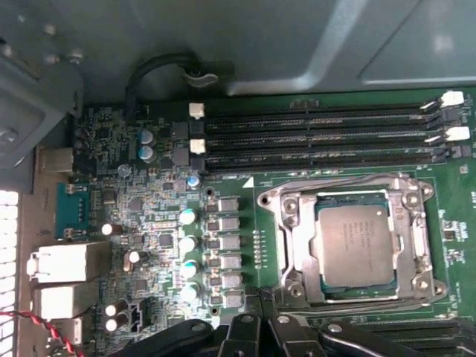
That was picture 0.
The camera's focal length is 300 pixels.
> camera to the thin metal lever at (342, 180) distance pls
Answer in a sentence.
The thin metal lever at (342, 180) lies at roughly 17.1 cm from the camera.
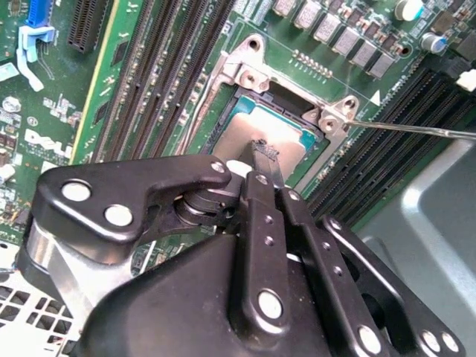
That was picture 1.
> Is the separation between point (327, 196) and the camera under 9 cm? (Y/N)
N
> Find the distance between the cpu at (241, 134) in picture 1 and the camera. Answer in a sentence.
From the lens, the cpu at (241, 134) in picture 1 is about 14.9 cm away.
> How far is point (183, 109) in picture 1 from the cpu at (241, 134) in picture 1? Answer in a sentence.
The distance separating point (183, 109) in picture 1 and the cpu at (241, 134) in picture 1 is roughly 3.2 cm.
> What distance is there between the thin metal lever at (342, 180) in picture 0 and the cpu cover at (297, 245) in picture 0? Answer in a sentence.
Going straight from the thin metal lever at (342, 180) in picture 0 to the cpu cover at (297, 245) in picture 0 covers 4.6 cm.
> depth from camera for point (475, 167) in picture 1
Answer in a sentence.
The estimated depth of point (475, 167) in picture 1 from the camera is 14.9 cm.
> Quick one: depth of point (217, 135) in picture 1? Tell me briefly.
The depth at point (217, 135) in picture 1 is 15.3 cm.
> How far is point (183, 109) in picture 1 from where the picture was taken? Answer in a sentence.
Seen from the camera, point (183, 109) in picture 1 lies at a depth of 14.7 cm.
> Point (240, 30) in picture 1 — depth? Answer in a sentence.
The estimated depth of point (240, 30) in picture 1 from the camera is 12.9 cm.
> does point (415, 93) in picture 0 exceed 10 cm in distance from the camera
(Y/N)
Y
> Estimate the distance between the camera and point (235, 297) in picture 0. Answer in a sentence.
From the lens, point (235, 297) in picture 0 is about 15.7 cm away.
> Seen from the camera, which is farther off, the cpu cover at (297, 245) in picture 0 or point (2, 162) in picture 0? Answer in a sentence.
Between the cpu cover at (297, 245) in picture 0 and point (2, 162) in picture 0, the greater distance from the camera belongs to the cpu cover at (297, 245) in picture 0.
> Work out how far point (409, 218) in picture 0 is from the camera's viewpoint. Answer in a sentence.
Point (409, 218) in picture 0 appears at a camera distance of 16.4 cm.
